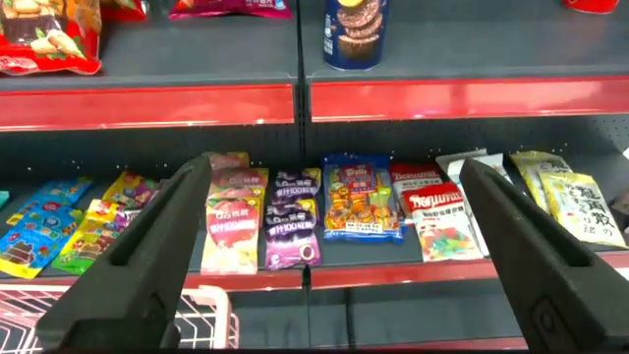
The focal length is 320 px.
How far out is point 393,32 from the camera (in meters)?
0.403

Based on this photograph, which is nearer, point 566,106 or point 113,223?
point 566,106

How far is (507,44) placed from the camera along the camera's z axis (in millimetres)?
374

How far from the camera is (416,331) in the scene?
91.2 cm

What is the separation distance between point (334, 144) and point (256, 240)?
0.297m

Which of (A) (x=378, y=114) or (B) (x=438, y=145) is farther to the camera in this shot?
(B) (x=438, y=145)

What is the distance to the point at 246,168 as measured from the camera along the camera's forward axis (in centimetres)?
77.2

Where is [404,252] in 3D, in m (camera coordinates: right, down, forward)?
(0.177, 0.140, 0.650)

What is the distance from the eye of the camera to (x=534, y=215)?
9.4 cm

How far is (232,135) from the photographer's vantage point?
2.477ft

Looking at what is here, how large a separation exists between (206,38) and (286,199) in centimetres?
39.4

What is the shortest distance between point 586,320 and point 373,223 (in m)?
0.599

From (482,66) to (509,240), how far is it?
0.977 feet

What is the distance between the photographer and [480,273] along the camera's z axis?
25.78 inches

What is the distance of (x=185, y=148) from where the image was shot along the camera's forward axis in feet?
2.534

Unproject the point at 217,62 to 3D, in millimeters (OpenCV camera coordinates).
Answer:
(-107, -131, 346)

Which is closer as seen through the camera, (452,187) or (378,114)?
(378,114)
